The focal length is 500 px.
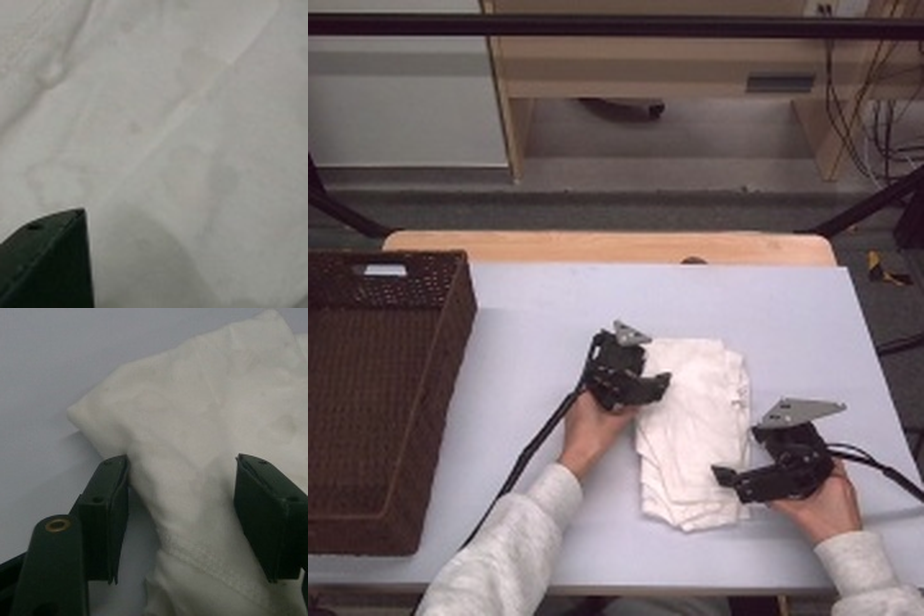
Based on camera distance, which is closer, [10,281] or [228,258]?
[10,281]

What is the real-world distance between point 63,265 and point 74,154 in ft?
0.153

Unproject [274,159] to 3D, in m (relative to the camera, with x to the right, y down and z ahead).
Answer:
(0.025, 0.001, 0.101)

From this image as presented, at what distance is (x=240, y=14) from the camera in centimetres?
13.4

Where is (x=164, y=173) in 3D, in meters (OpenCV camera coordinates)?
(0.003, 0.004, 0.111)

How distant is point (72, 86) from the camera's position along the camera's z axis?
0.130 metres

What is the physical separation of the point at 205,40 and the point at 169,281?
0.065 m

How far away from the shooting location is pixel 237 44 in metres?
0.130

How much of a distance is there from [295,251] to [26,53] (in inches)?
3.27

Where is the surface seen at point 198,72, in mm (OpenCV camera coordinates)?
(12, -20, 127)

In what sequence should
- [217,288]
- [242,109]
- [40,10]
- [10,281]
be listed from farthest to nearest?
[40,10], [242,109], [217,288], [10,281]

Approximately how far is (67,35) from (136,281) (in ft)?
0.220

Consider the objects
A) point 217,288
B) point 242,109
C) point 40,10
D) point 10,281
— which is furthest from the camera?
point 40,10

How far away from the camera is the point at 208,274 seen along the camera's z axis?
3.68 inches

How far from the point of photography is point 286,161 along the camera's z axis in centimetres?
10.0

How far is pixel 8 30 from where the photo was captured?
137 millimetres

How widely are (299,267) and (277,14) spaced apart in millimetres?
72

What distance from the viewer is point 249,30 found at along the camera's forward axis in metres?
0.131

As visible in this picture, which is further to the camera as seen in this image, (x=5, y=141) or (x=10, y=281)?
(x=5, y=141)

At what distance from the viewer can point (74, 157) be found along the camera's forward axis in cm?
12.1

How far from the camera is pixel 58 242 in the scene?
0.253 feet

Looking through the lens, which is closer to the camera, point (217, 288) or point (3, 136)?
point (217, 288)
